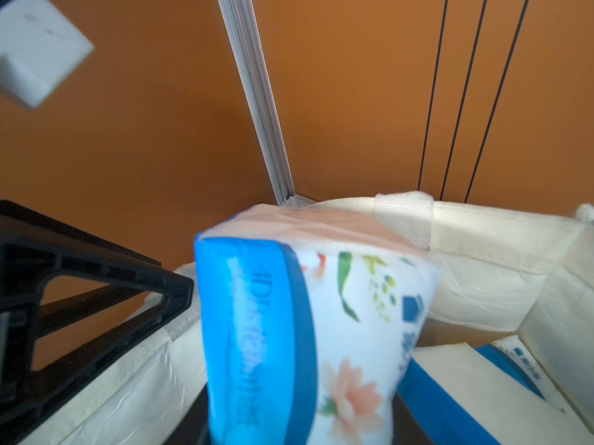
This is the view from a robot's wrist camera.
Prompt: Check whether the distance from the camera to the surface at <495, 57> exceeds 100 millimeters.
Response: Yes

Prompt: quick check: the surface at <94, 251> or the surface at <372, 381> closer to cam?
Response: From the camera's viewpoint, the closer of the surface at <94, 251> and the surface at <372, 381> is the surface at <372, 381>.

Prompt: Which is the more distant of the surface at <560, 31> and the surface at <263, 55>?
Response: Between the surface at <560, 31> and the surface at <263, 55>, the more distant from the lens is the surface at <263, 55>.

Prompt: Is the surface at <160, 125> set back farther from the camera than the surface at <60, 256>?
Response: Yes

